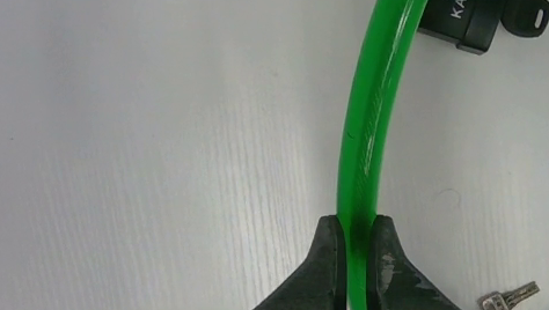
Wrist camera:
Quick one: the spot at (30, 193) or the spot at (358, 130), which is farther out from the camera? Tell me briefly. The spot at (30, 193) is further away.
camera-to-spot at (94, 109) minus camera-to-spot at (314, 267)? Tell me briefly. It's 22.3 cm deeper.
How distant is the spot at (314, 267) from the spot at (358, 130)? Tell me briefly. Estimated: 3.9 cm.
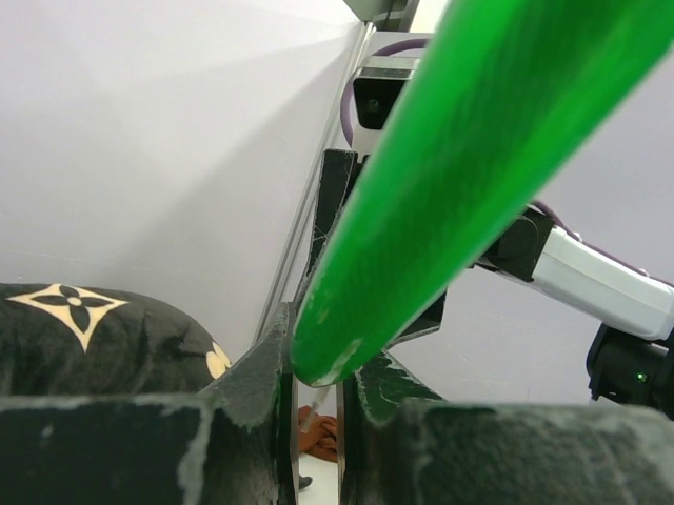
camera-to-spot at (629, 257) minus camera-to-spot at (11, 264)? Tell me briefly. It's 10.5 cm deeper.
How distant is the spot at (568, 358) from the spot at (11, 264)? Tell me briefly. Estimated: 92.4 cm.
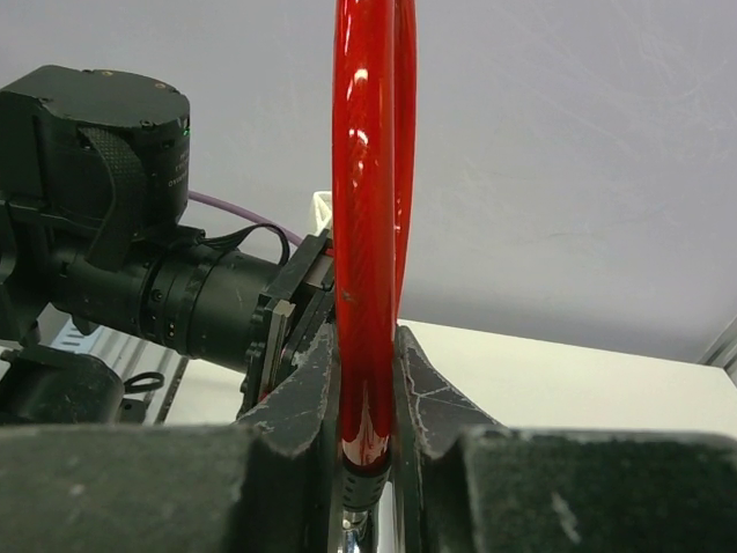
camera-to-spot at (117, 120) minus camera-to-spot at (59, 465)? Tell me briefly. It's 15.4 cm deeper.
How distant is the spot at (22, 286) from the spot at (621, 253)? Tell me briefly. Estimated: 61.5 cm.
